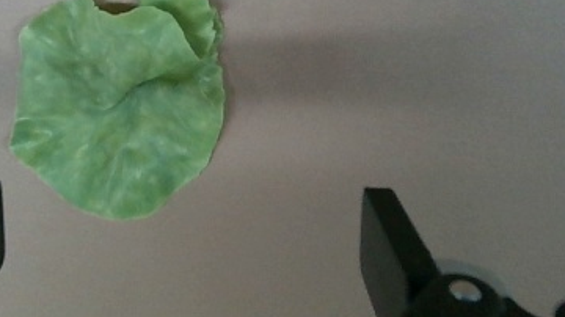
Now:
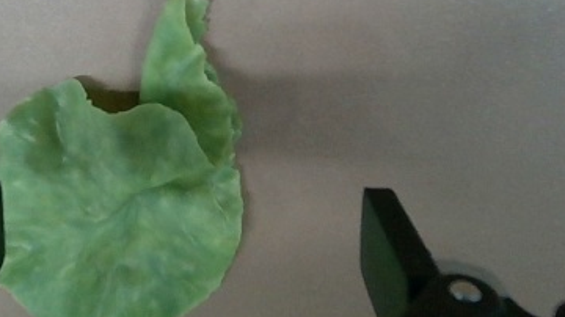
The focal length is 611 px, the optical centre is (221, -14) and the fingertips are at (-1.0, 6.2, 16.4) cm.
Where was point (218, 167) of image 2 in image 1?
[204, 63]
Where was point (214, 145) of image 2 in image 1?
[199, 43]
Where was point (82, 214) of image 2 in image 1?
[92, 103]
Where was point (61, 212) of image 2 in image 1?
[75, 102]
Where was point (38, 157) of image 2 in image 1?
[55, 57]
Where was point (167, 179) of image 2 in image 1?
[161, 71]
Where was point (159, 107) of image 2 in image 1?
[153, 9]
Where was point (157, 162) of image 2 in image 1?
[153, 56]
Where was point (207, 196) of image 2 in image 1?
[195, 87]
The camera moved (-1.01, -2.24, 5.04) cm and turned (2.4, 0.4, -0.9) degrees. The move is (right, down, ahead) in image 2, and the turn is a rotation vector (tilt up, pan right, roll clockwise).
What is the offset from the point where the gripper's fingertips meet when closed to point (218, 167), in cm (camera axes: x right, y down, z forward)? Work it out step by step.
Match in image 1: (204, 63)
Lens distortion: small
Without the rotation = (204, 63) rotated by (-2.4, -0.4, 0.9) degrees = (198, 89)
Parallax in y = 89 - 167 = -78 px
Pixels from centre = 89 - (-14) = 103 px
Depth = (focal length * move down - pixels from centre * move ahead) / parallax = (611 * (-2.24) - 103 * 5.04) / (-78) = (-1368.64 - 519.12) / (-78) = -1887.76 / (-78) = 24.2 cm
Right of the camera = (x - centre x) * depth / focal length = (218 - 221) * 24.2 / 611 = -0.1 cm
Down from the camera = (y - centre y) * depth / focal length = (167 - (-14)) * 24.2 / 611 = 7.2 cm
From the fingertips = (right, down, depth) - fingertips = (-0.1, 7.2, 24.2) - (-1.0, 6.2, 16.4) = (0.9, 1.0, 7.8) cm
Between the fingers? no
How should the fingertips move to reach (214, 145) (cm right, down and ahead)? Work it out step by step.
Match in image 1: (199, 43)
Lens distortion: small
Without the rotation = (199, 43) rotated by (-2.4, -0.4, 0.9) degrees = (194, 69)
Parallax in y = 69 - 145 = -76 px
Pixels from centre = 69 - (-14) = 83 px
Depth = (focal length * move down - pixels from centre * move ahead) / parallax = (611 * (-2.24) - 83 * 5.04) / (-76) = (-1368.64 - 418.32) / (-76) = -1786.96 / (-76) = 23.5 cm
Right of the camera = (x - centre x) * depth / focal length = (214 - 221) * 23.5 / 611 = -0.3 cm
Down from the camera = (y - centre y) * depth / focal length = (145 - (-14)) * 23.5 / 611 = 6.1 cm
From the fingertips = (right, down, depth) - fingertips = (-0.3, 6.1, 23.5) - (-1.0, 6.2, 16.4) = (0.7, -0.1, 7.1) cm
Between the fingers? no
